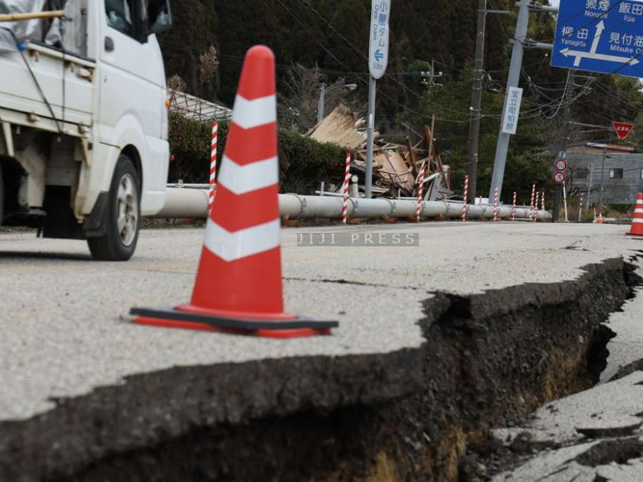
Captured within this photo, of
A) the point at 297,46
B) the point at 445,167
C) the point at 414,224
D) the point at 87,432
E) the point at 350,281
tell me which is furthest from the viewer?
the point at 297,46

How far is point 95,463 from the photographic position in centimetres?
215

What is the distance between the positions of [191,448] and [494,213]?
92.7ft

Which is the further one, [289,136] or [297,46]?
[297,46]

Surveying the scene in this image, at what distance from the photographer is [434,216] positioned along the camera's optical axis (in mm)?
25539

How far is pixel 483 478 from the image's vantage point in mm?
3825

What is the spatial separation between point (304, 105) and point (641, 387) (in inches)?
1551

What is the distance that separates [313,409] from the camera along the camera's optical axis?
2.87 m

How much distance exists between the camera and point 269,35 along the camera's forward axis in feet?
170

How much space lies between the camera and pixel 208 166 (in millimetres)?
19970

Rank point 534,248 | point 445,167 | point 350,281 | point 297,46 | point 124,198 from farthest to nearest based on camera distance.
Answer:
point 297,46, point 445,167, point 534,248, point 124,198, point 350,281

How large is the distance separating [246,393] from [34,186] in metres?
4.22

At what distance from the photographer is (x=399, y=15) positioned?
214ft

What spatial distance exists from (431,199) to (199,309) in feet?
92.1

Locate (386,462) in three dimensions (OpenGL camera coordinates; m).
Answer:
(0.22, -0.76, -3.29)

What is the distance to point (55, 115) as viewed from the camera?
20.3 ft

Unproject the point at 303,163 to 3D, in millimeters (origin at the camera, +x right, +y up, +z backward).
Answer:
(-446, 1973, -24507)

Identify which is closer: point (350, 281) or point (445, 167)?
point (350, 281)

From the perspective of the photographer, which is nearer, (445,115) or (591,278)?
(591,278)

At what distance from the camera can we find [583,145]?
7689cm

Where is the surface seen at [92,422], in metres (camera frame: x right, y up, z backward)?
(-0.53, -0.42, -2.23)

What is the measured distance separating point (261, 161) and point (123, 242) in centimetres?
353

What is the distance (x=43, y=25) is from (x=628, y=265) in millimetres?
6115
